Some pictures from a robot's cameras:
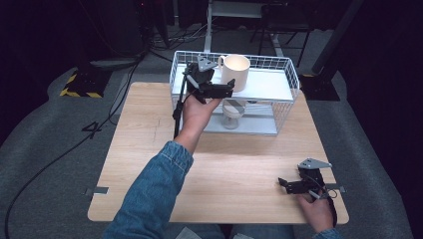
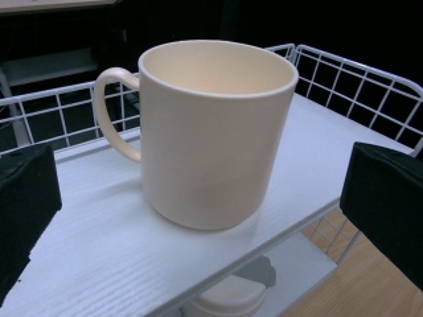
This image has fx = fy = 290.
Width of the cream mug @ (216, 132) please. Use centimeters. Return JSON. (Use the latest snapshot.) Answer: {"result_cm": 11.2}
